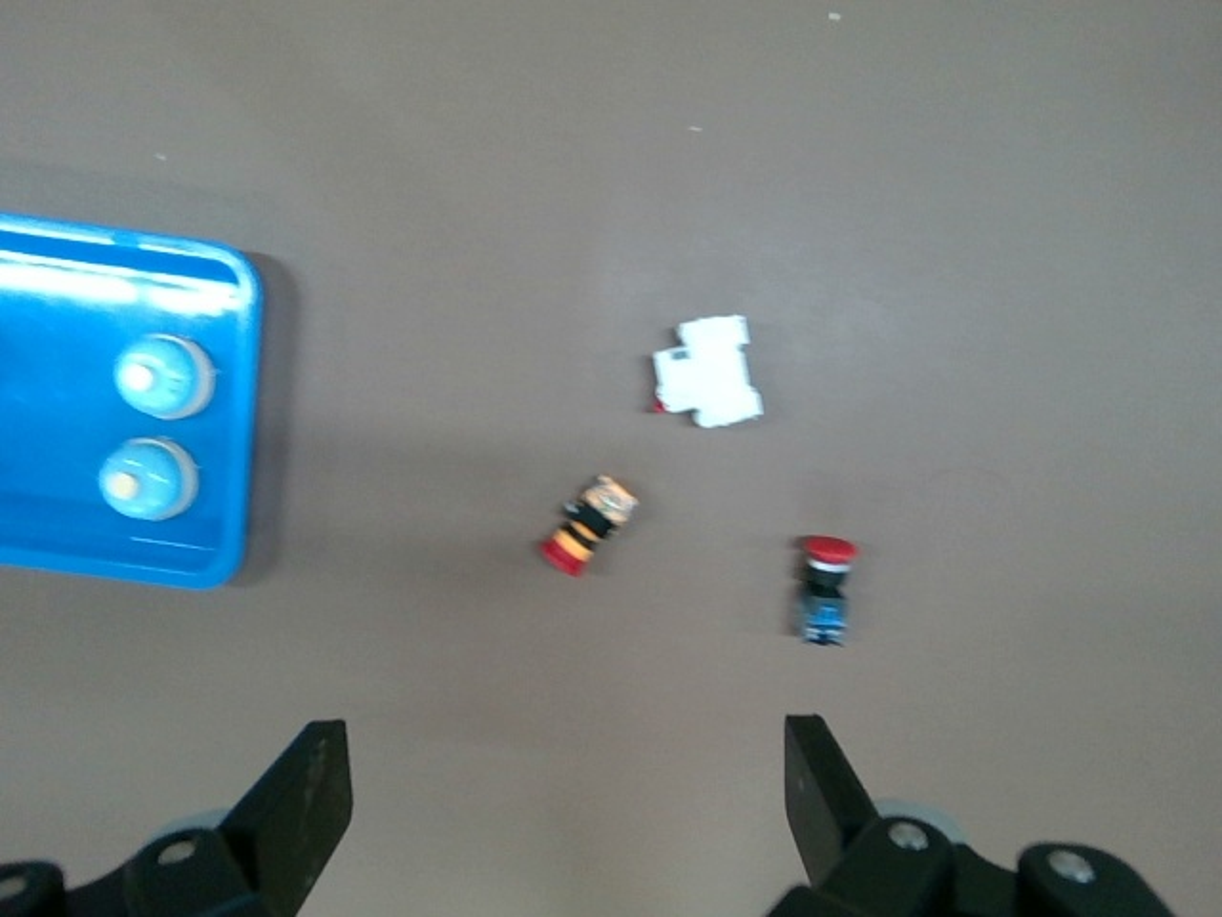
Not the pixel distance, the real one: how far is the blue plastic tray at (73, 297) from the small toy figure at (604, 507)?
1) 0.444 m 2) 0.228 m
1)
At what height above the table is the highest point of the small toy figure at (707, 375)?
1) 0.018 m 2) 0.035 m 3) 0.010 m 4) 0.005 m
2)
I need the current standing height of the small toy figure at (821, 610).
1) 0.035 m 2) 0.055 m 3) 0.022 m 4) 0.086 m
1)
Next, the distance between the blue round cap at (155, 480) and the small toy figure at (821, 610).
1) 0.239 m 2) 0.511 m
2)
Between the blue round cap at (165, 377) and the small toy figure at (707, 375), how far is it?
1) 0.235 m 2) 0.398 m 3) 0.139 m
2)
